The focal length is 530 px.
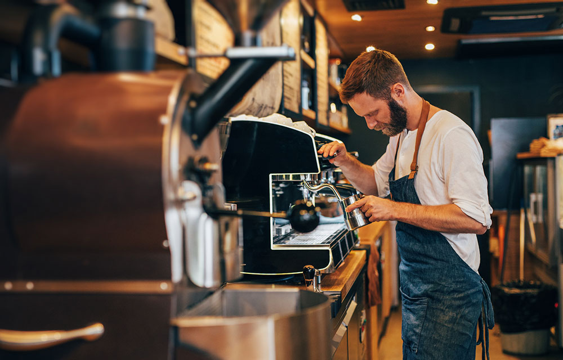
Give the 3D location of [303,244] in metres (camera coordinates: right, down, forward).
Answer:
(0.08, 0.23, 1.91)

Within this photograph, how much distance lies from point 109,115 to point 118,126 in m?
0.03

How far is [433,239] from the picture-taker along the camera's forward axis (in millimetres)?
1914

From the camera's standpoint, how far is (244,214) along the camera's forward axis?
0.93 m

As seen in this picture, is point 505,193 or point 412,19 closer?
point 412,19

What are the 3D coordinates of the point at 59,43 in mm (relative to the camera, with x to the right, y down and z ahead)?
(-452, -280, 1084)

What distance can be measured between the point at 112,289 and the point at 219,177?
0.97 ft

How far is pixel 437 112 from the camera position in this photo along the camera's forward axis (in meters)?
1.98

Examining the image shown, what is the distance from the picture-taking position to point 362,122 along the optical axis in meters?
5.73

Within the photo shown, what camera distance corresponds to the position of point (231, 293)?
3.77 ft

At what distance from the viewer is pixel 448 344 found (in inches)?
72.1

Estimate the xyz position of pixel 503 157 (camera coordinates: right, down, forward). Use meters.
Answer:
(2.18, -0.22, 5.21)

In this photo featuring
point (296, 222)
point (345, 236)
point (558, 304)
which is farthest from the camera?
point (558, 304)

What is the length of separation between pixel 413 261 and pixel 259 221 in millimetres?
600

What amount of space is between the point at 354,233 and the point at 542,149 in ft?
7.04

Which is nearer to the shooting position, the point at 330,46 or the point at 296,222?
the point at 296,222

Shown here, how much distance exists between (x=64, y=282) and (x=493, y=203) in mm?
4940

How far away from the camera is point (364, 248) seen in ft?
9.66

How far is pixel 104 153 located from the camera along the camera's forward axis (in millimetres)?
852

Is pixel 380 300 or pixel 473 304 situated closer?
pixel 473 304

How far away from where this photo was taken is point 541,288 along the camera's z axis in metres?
3.91

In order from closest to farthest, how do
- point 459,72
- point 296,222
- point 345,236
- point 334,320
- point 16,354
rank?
point 16,354
point 296,222
point 334,320
point 345,236
point 459,72

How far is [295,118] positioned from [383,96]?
1129 mm
